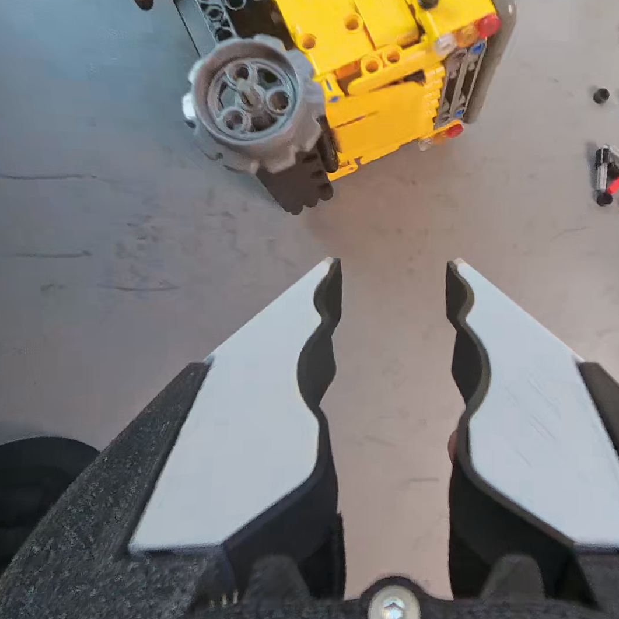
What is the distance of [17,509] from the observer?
21.8 centimetres

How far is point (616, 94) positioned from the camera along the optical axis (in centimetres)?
23.5

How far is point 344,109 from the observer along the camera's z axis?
0.170 meters

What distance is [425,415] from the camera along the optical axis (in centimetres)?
22.8

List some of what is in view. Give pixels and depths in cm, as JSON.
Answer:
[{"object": "grey wheel", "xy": [251, 107], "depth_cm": 13.7}]

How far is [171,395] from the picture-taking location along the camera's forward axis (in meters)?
0.092

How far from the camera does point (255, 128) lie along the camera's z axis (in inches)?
5.53

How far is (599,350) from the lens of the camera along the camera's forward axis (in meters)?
0.225

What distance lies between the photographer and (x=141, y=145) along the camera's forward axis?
248 millimetres
